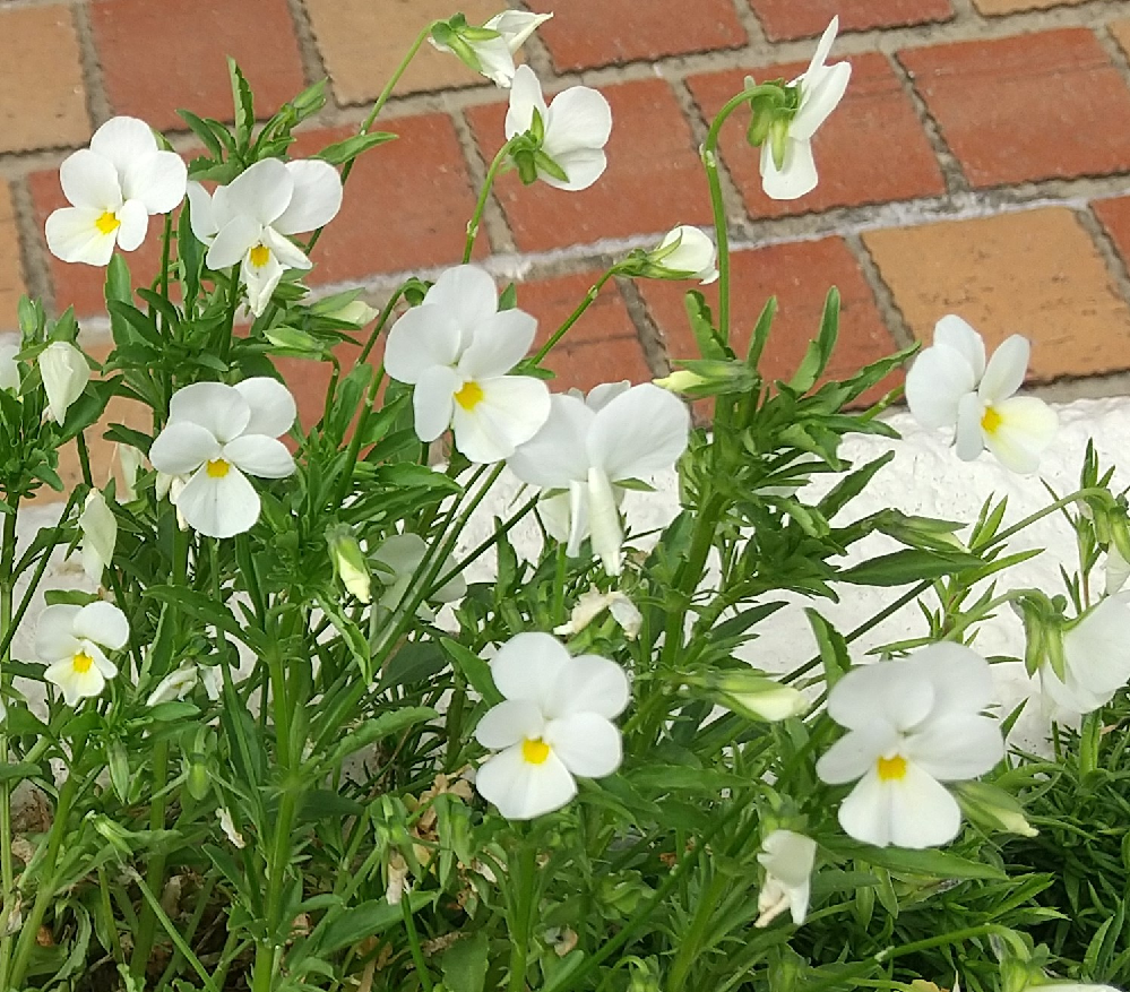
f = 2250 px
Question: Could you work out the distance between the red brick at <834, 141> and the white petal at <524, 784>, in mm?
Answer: 594 mm

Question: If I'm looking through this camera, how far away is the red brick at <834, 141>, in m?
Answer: 0.966 m

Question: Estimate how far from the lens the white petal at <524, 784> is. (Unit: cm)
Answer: 42.3 cm

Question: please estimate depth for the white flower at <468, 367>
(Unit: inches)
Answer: 17.0 in

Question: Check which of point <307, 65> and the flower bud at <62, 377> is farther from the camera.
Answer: point <307, 65>

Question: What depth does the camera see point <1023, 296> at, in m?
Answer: 0.916 m

